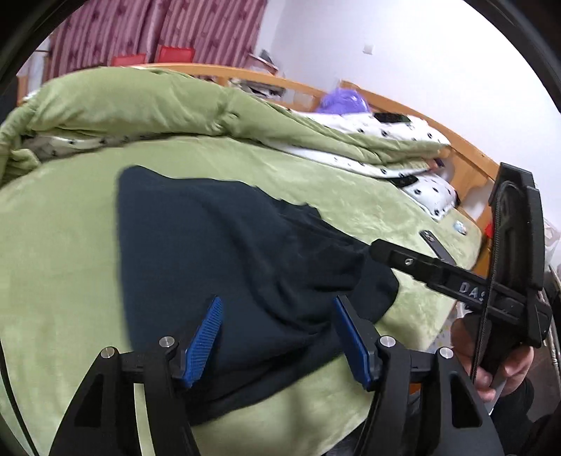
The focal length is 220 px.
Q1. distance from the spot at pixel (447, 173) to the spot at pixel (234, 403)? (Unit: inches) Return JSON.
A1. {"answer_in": 50.7}

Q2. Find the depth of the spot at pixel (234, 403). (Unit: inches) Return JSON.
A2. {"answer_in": 5.9}

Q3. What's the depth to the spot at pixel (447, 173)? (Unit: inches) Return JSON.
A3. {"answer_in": 33.4}

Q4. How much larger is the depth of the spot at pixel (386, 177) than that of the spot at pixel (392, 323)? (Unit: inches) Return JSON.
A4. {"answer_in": 19.4}

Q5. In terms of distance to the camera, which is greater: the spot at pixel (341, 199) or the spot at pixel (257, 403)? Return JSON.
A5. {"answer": "spot at pixel (341, 199)"}

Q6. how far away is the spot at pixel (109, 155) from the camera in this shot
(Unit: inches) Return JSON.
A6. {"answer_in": 16.1}

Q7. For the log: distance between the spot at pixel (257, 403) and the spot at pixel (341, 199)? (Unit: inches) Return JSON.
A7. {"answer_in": 18.3}

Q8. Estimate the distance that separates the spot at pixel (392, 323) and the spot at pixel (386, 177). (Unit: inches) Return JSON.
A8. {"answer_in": 26.8}

